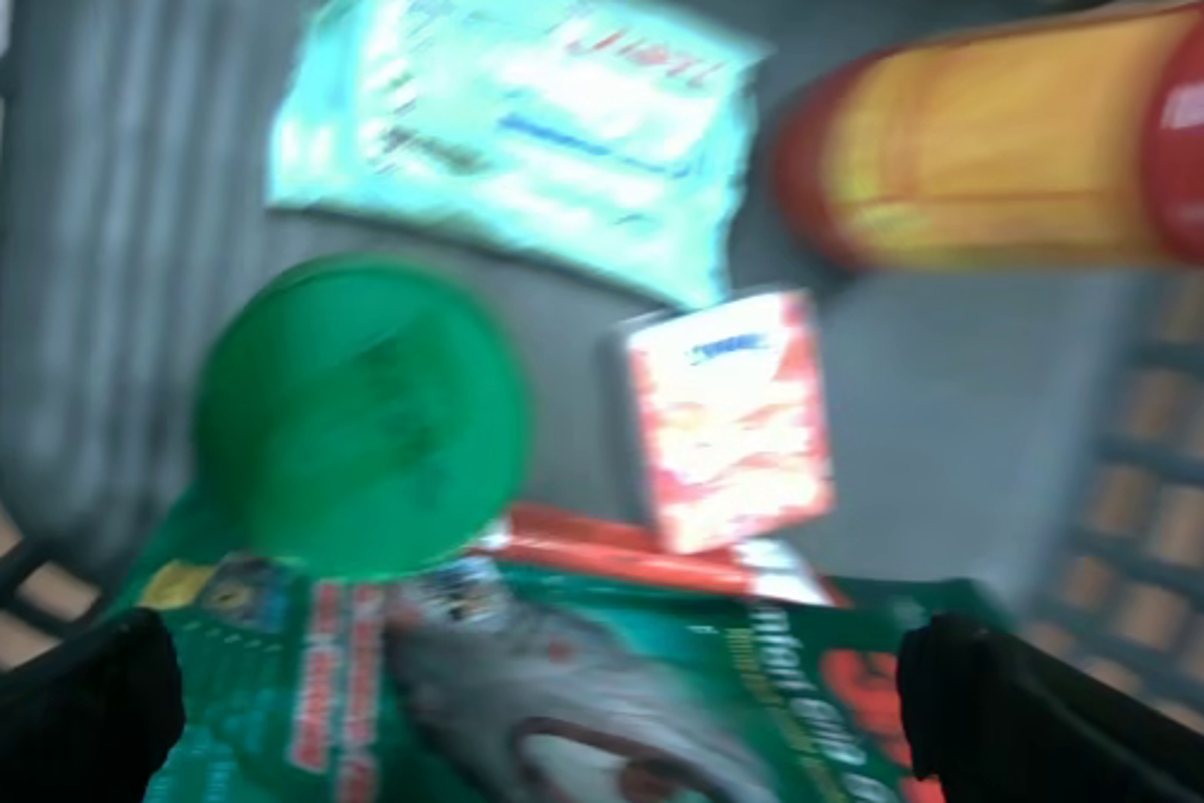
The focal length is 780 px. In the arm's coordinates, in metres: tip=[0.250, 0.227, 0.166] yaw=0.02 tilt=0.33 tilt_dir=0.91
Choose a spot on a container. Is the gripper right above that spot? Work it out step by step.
Container: pixel (1030, 144)
Where the gripper would land: (480, 481)
Offset right in the image ≈ 0.102 m
Offset up in the image ≈ 0.067 m
Image right, in the arm's axes = (cos(yaw), sin(yaw)) = (cos(0.02), sin(0.02)) = (1.000, 0.020)
Image up, in the arm's axes = (-sin(yaw), cos(yaw)) = (-0.020, 1.000)
Move = offset right * image right + offset up * image up = 0.102 * (1.000, 0.020) + 0.067 * (-0.020, 1.000) = (0.101, 0.069) m
New position = tip + move = (0.250, 0.227) + (0.101, 0.069) = (0.351, 0.296) m
Distance to move = sqrt(0.101^2 + 0.069^2) = 0.122 m
Lined up (within 0.02 m)? 0.122 >= 0.02, so no
